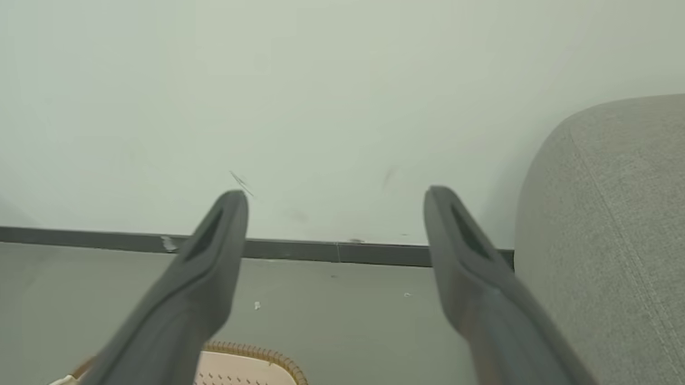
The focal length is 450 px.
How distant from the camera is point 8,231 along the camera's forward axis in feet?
3.27

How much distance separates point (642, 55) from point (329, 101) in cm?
38.5

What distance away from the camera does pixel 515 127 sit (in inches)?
24.36

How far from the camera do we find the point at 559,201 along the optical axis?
43.5 centimetres

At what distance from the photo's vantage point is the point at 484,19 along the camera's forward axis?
545mm

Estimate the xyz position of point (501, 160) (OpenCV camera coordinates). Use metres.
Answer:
(0.224, -0.046, 0.652)

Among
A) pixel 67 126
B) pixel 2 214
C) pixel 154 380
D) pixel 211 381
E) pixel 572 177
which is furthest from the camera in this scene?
pixel 2 214

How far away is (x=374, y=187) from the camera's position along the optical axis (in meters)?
0.72

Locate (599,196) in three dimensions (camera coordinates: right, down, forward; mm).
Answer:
(211, 2, 383)

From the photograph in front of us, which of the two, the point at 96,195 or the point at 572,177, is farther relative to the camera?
the point at 96,195

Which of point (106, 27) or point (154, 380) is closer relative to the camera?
point (154, 380)

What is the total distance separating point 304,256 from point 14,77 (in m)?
0.61

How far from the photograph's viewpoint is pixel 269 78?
0.65m

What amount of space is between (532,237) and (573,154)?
103 mm

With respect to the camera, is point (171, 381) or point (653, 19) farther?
point (653, 19)

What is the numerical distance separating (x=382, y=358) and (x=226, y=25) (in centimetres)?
52.8

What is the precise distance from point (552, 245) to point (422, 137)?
27.4 cm

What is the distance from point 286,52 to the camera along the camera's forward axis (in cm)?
61.9

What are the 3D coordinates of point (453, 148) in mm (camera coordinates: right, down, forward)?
(158, -65, 656)

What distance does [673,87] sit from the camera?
54.4cm

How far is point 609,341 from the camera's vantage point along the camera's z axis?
0.31 m

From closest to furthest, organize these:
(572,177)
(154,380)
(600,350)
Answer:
(154,380), (600,350), (572,177)

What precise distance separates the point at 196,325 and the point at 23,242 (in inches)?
46.46
